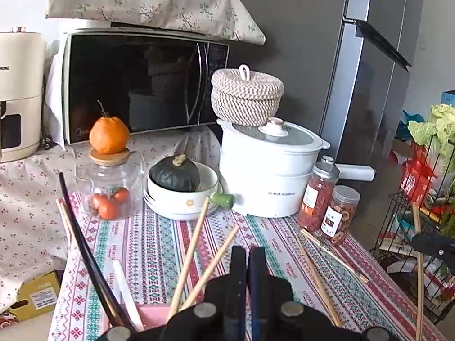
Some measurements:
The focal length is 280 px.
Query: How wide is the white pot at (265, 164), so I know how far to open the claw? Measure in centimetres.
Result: About 20.3 centimetres
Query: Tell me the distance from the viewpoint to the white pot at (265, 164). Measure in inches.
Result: About 21.5 inches
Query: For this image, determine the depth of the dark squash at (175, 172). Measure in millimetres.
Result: About 532 millimetres
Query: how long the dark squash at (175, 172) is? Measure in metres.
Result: About 0.104 metres
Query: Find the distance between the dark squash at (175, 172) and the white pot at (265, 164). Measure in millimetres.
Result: About 178 millimetres
